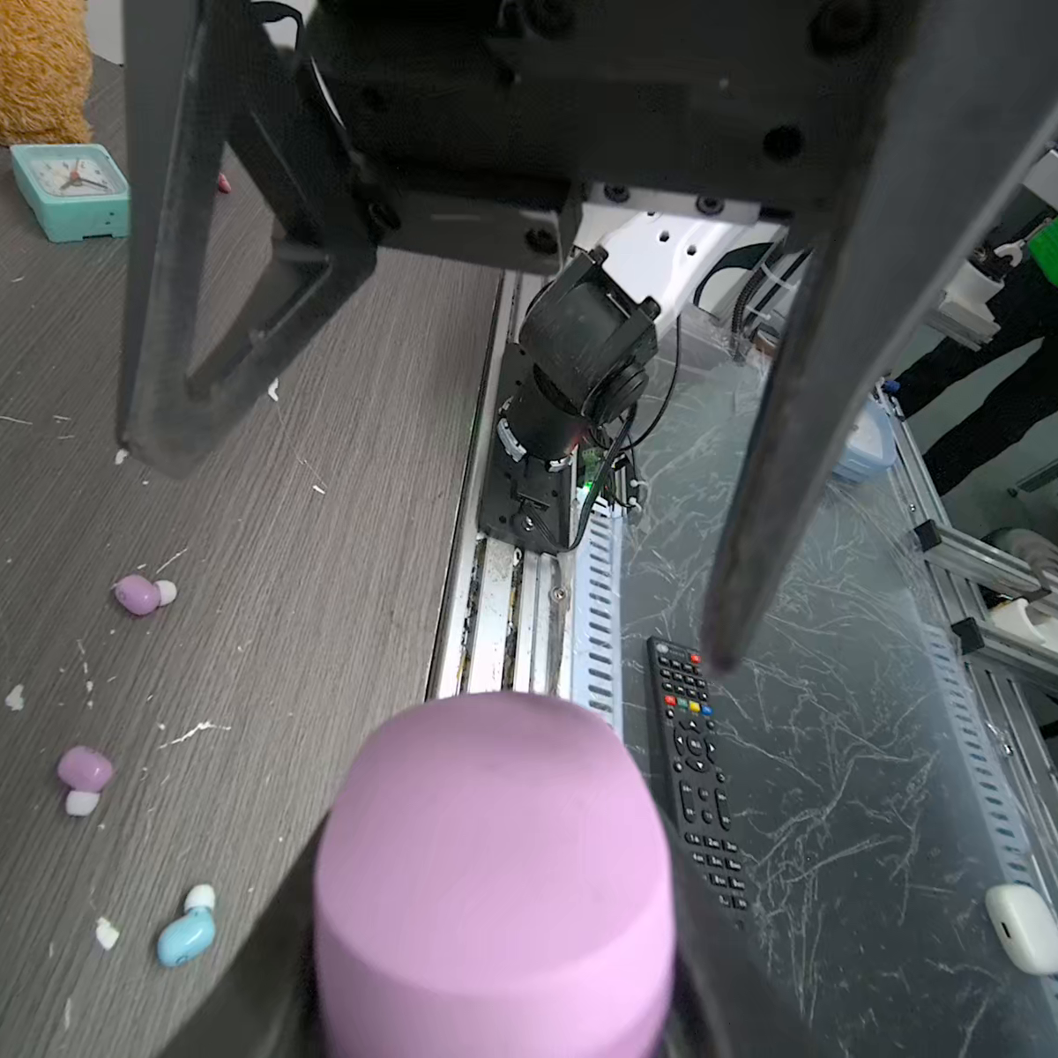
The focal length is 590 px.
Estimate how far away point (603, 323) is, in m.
0.360
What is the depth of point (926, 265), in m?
0.064
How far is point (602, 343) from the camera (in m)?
0.361
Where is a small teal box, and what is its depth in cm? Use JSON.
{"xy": [74, 189], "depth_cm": 40.9}
